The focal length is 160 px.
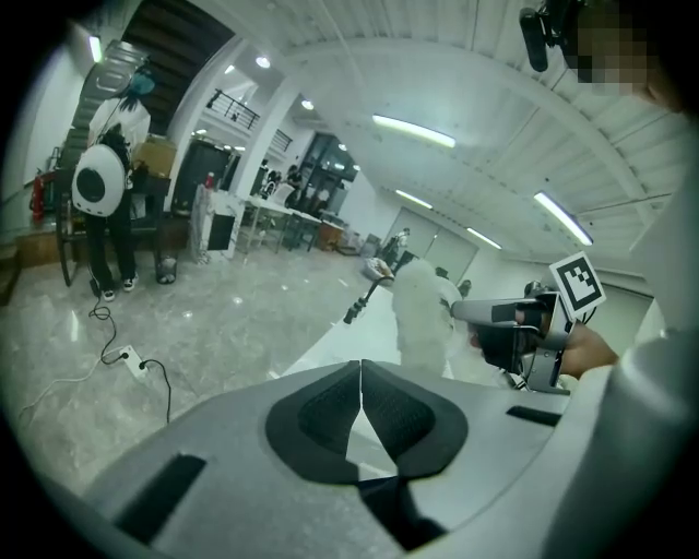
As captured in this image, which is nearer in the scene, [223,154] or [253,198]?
[223,154]

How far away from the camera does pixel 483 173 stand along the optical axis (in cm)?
212.7

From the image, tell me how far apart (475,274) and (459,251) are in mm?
979

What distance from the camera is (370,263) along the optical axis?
4.196 meters

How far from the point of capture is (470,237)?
4865 mm

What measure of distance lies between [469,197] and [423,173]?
1.217 meters

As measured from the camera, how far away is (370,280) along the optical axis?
392.7cm

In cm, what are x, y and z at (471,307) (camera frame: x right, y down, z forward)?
(14.9, 3.4, 18.6)

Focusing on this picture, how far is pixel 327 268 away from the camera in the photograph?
3314 mm

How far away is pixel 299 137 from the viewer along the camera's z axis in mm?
5831

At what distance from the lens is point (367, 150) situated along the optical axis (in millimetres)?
3383

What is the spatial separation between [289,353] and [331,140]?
7.706 metres

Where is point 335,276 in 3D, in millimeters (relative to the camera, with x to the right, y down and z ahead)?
(-365, -73, 3093)

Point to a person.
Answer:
[125, 116]

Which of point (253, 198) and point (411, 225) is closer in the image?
point (253, 198)

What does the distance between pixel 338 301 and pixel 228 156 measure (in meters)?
2.593

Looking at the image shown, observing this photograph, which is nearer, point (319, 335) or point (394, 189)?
point (319, 335)

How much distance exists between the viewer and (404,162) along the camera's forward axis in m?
3.260
